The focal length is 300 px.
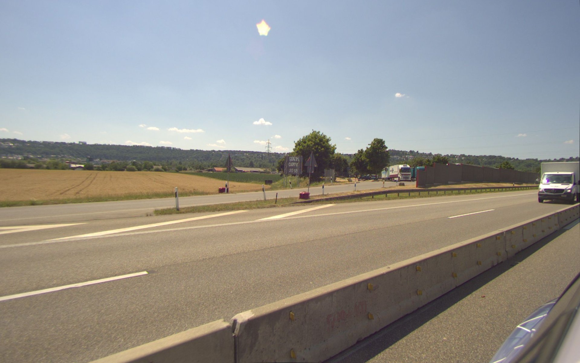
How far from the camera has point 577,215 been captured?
11.7m

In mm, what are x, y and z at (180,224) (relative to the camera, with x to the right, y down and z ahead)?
(-3494, 1471, 9946)

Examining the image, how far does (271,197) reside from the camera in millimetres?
22022

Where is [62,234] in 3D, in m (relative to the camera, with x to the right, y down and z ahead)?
(-5.98, 1.45, 8.02)

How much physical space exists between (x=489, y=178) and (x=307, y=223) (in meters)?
68.5

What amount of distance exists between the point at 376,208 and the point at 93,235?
12.6 meters

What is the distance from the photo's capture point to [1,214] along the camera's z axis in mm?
12134

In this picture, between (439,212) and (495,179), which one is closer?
(439,212)

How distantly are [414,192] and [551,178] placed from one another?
448 inches

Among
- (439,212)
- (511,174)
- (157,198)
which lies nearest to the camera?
(439,212)

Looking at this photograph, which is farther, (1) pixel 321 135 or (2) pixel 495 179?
(2) pixel 495 179

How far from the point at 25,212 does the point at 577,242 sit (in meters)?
18.8

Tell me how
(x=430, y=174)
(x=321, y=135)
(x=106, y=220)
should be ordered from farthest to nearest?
(x=321, y=135), (x=430, y=174), (x=106, y=220)

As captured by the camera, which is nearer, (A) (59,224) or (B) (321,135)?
(A) (59,224)

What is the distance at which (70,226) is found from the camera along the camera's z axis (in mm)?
9313

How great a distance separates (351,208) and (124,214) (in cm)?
1062

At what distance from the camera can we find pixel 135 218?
1131 cm

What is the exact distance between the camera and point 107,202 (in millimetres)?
17340

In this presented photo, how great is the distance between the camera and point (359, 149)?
77.8 m

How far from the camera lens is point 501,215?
1269 cm

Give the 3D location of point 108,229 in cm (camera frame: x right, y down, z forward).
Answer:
(-523, 145, 882)

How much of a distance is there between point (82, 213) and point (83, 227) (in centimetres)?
408

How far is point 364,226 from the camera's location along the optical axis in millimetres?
9724
